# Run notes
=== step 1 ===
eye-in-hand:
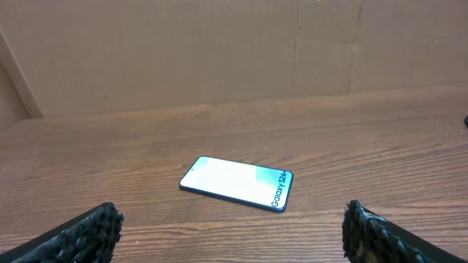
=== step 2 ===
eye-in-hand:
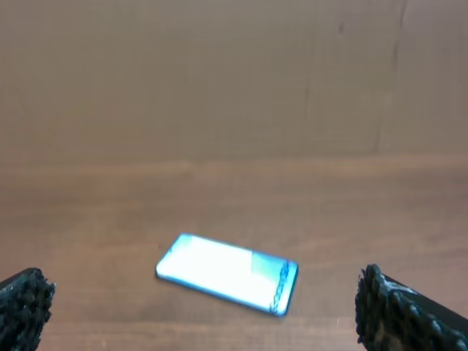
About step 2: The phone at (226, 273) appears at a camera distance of 15.0 inches.
